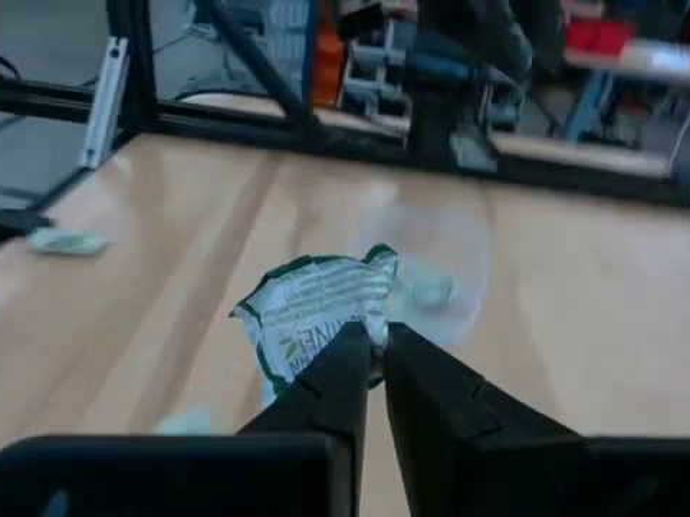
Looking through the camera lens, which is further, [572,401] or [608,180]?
[608,180]

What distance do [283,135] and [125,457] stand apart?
564 millimetres

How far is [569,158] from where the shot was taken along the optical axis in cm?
63.6

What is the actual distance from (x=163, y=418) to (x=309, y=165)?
14.22 inches

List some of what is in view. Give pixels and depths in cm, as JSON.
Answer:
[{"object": "crumpled green-and-white packet", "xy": [316, 319], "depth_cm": 11.1}]

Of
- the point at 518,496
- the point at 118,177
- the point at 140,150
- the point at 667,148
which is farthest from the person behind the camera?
the point at 667,148

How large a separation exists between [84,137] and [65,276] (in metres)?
0.255

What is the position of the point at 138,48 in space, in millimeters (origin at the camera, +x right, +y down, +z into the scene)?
(-235, -239, 514)

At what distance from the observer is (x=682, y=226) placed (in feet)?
1.805

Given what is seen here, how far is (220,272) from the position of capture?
1.202 ft

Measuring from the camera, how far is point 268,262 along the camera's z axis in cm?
38.5

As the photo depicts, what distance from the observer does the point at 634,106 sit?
12.643 feet

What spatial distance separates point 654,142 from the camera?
10.547ft

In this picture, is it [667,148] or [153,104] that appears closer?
[153,104]

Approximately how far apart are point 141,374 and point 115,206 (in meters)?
0.210

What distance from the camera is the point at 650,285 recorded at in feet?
1.438

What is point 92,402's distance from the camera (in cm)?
25.6

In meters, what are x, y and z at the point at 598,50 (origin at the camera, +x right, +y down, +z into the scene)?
(1.018, -0.836, 1.891)
